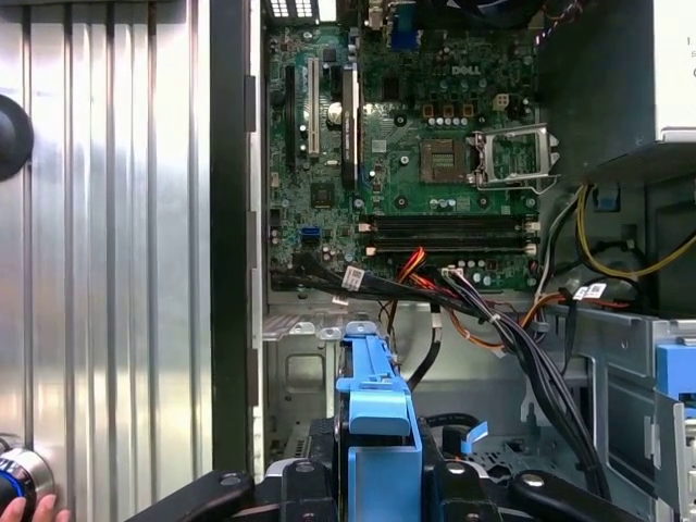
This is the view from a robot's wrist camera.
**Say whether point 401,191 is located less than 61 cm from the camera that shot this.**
Yes

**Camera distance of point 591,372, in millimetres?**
319 mm

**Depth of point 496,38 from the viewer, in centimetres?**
39.3 cm

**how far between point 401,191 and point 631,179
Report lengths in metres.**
0.195 m

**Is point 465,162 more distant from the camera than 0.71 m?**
No

